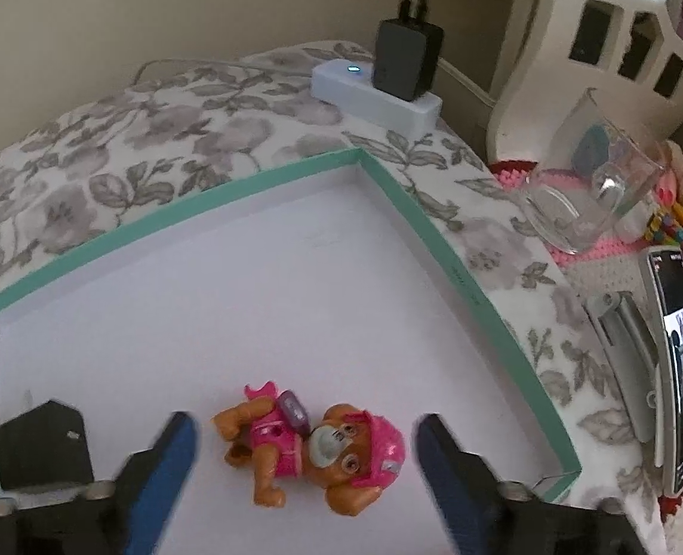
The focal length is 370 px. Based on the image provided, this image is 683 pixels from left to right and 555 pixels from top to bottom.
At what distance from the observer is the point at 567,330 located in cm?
20.7

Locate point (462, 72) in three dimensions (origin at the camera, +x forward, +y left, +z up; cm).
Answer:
(37.3, -14.9, 24.6)

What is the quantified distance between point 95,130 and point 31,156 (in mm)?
87

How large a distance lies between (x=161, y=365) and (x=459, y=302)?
16.6cm

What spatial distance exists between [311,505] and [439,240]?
5.95 inches

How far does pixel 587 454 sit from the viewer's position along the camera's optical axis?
16.3 cm

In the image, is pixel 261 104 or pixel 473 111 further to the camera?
pixel 473 111

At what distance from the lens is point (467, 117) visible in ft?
1.25

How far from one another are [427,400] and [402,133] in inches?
8.77

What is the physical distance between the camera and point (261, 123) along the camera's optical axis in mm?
294

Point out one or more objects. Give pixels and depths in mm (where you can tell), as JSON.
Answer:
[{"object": "clear cup", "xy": [589, 184]}, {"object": "phone", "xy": [682, 369]}, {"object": "white power strip", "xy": [377, 95], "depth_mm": 285}]

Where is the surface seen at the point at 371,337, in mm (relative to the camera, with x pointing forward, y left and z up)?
(192, -16, -31)

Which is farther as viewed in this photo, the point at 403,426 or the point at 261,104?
the point at 261,104

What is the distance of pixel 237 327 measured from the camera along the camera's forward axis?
0.19m

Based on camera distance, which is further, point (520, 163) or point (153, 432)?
point (520, 163)

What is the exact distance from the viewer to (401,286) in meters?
0.21

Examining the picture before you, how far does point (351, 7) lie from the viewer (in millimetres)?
405

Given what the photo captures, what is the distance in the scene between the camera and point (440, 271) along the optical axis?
8.13 inches
